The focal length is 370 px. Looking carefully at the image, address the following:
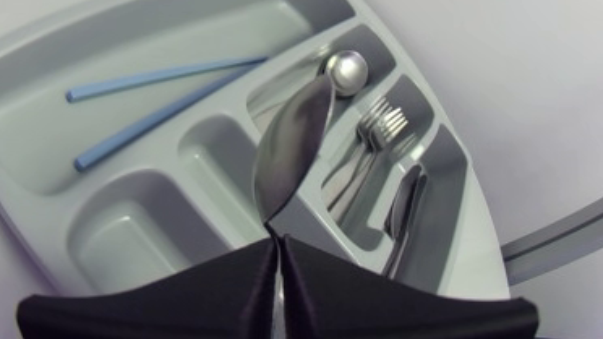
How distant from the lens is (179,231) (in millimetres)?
167

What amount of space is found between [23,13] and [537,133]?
770mm

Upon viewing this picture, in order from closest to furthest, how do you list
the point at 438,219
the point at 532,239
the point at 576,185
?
the point at 438,219, the point at 532,239, the point at 576,185

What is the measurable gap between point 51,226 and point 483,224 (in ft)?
1.707

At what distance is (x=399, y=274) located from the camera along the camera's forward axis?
28.1 centimetres

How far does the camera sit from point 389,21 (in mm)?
603

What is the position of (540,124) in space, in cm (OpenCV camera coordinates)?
(45.9, -7.9, 59.5)

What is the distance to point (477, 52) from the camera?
1.883ft

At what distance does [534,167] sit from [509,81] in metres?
0.196

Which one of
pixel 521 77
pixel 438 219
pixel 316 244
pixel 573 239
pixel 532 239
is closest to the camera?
pixel 316 244

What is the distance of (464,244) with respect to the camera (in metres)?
0.417

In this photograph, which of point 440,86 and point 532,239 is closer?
point 532,239

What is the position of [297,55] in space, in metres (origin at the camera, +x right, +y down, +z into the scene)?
(-0.002, -0.078, 0.245)

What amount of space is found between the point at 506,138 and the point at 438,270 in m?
0.499

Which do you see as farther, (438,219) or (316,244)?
(438,219)

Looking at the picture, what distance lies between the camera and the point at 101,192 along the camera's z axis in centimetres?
13.5

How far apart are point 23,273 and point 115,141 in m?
0.086

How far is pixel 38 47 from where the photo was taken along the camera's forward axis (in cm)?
13.8

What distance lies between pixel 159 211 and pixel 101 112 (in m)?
0.070

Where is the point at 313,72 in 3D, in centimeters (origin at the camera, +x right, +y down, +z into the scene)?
(1.2, -9.0, 33.4)

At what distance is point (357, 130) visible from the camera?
1.119 ft

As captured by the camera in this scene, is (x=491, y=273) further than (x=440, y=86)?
No

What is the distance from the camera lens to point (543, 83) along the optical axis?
1.805 feet
